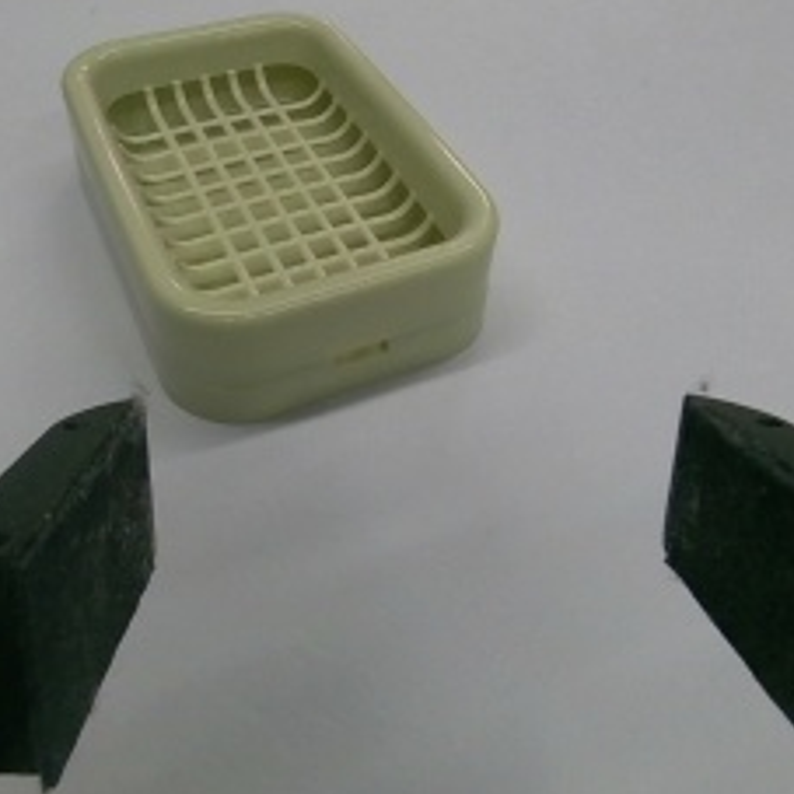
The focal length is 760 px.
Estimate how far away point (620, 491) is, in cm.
17.0
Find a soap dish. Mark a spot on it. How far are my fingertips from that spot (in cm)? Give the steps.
Where the fingertips would meet: pixel (397, 453), depth ~ 11.4 cm
Soap dish: pixel (299, 218), depth ~ 20.0 cm
Forward = object depth - fingertip depth = 20.0 - 11.4 = 8.6 cm
Right of the fingertips ~ -1.8 cm
Down from the fingertips ~ -5.6 cm
Distance = sqrt(forward**2 + right**2 + down**2) = sqrt(8.6**2 + (-1.8)**2 + (-5.6)**2) = 10.4 cm
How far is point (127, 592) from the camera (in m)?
0.091
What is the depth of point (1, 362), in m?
0.188
